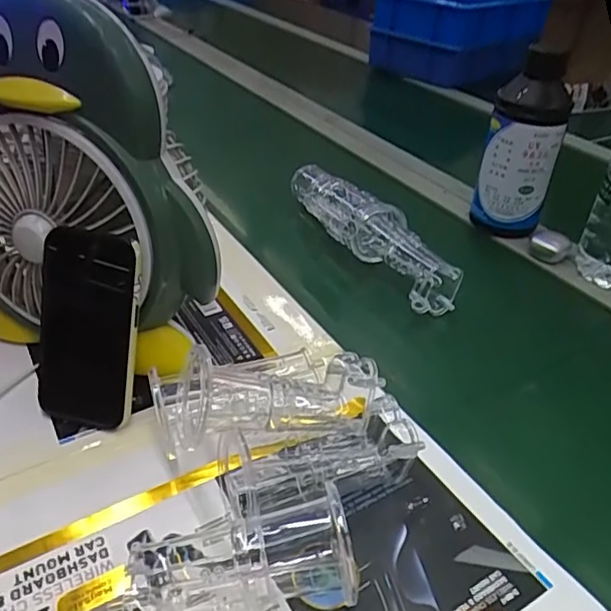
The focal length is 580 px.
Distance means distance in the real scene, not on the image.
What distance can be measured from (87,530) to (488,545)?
10.55 inches

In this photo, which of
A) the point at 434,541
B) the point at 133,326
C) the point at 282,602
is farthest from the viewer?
the point at 133,326

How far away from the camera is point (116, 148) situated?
16.25 inches

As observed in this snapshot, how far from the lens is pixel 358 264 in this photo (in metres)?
0.694

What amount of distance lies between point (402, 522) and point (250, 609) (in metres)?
0.118

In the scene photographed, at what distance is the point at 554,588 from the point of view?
357 mm

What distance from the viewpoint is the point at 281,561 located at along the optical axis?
0.353m

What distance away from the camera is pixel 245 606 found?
0.344 metres

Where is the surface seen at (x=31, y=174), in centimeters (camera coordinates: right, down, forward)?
(-21.1, -10.1, 44.5)

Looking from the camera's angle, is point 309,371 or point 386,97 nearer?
point 309,371

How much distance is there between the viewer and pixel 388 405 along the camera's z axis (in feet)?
1.401

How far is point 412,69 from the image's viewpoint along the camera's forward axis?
4.045 feet

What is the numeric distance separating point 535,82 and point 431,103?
0.702m

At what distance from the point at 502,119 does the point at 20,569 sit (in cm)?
62.8

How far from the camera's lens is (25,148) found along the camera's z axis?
443mm

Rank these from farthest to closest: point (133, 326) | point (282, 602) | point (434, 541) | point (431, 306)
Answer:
point (431, 306), point (133, 326), point (434, 541), point (282, 602)

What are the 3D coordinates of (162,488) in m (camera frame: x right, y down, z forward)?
(-0.102, 0.131, 0.413)

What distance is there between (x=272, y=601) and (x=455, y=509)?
142mm

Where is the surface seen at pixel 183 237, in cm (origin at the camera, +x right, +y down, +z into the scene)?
(-9.6, -5.3, 45.6)

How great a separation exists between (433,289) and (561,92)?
0.265m

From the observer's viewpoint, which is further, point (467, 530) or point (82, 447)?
point (82, 447)

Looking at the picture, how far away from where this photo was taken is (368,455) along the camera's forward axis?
1.367ft

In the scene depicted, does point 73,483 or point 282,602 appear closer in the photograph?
point 282,602
